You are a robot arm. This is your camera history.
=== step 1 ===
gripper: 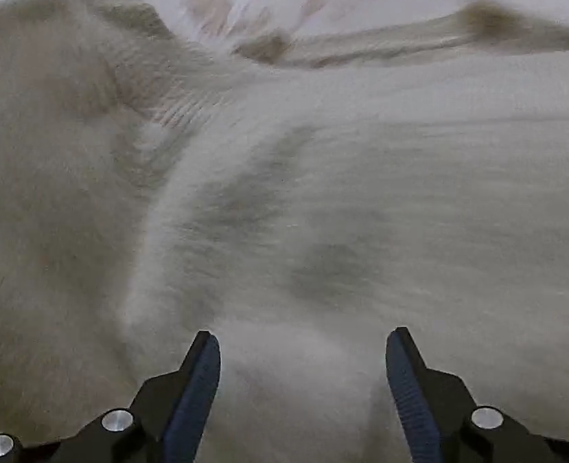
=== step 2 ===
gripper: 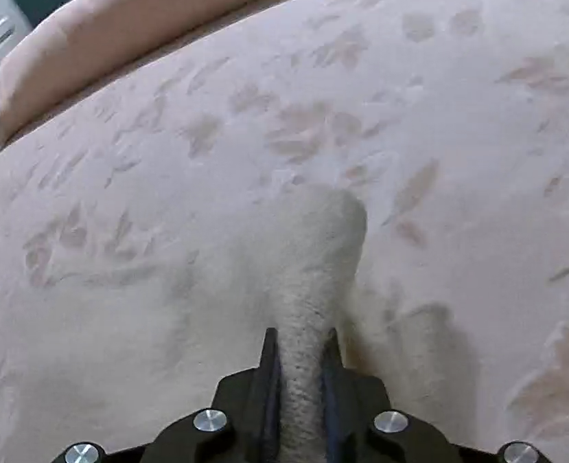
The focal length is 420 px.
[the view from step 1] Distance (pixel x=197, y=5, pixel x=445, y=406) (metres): 0.408
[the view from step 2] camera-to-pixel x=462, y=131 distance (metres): 0.318
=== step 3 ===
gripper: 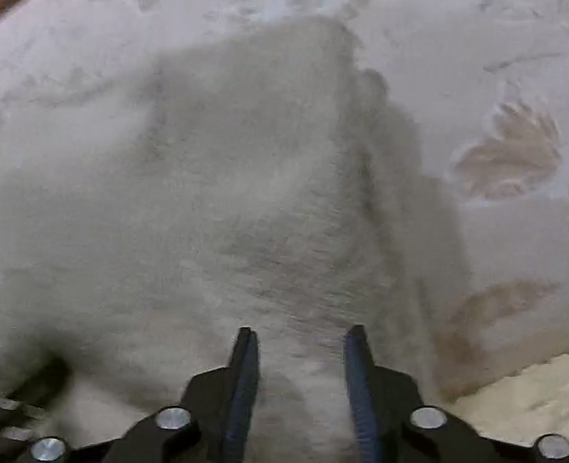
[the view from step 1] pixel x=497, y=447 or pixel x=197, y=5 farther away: pixel x=197, y=5
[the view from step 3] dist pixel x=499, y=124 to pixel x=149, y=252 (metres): 0.194
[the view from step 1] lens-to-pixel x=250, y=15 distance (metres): 0.317
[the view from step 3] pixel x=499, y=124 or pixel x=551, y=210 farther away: pixel x=499, y=124
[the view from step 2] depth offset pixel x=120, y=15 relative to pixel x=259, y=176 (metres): 0.387
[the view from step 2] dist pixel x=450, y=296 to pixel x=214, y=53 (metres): 0.578
